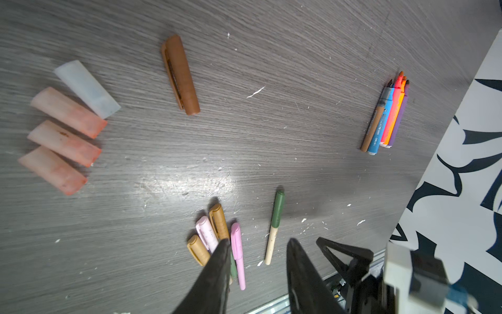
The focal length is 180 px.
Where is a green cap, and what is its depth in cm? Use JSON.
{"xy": [279, 195], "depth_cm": 25.8}
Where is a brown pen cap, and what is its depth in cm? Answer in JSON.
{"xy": [173, 50], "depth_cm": 13.6}
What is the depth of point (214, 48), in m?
0.159
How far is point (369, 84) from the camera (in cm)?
28.2
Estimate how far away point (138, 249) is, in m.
0.191
